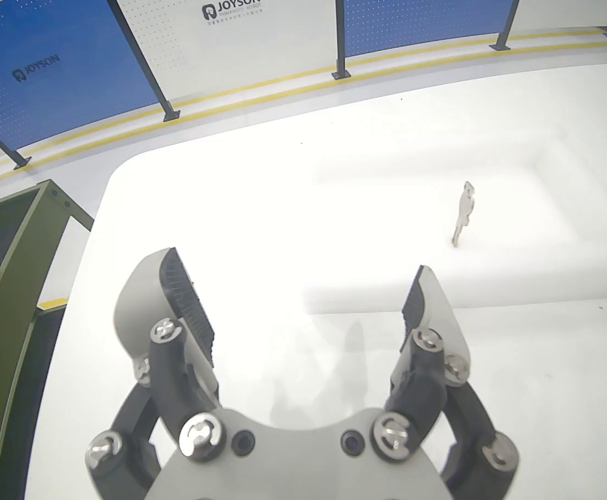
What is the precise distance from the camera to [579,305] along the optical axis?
18.8 centimetres

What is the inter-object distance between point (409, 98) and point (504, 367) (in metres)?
0.373

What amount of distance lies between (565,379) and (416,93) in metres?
0.394

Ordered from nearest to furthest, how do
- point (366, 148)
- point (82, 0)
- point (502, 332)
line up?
point (502, 332)
point (366, 148)
point (82, 0)

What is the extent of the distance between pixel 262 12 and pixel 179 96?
3.024ft

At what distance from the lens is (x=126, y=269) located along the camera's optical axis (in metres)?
0.253

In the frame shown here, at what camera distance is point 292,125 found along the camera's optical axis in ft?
1.224

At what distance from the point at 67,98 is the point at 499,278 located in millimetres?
2917

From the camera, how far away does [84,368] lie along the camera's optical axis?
199 mm

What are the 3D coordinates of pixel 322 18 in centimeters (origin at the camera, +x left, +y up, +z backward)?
(-14.0, 170.4, -188.6)

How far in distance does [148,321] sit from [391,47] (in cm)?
279.7

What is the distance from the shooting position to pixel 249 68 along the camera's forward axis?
208.0 cm

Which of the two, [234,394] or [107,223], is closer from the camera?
[234,394]

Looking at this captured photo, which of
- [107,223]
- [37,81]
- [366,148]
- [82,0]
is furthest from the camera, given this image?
[37,81]

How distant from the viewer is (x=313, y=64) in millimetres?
2146

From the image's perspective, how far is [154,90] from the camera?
2.038 metres

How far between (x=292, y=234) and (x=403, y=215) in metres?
0.104

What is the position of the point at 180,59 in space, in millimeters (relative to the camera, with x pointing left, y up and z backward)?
(929, 1450, -1928)

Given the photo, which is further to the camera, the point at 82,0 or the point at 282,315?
the point at 82,0

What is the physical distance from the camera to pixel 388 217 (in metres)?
0.240

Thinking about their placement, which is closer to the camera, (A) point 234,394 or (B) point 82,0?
(A) point 234,394

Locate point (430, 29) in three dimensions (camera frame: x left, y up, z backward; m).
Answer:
(-1.024, 1.789, -2.064)

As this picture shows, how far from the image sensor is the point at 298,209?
0.257 meters
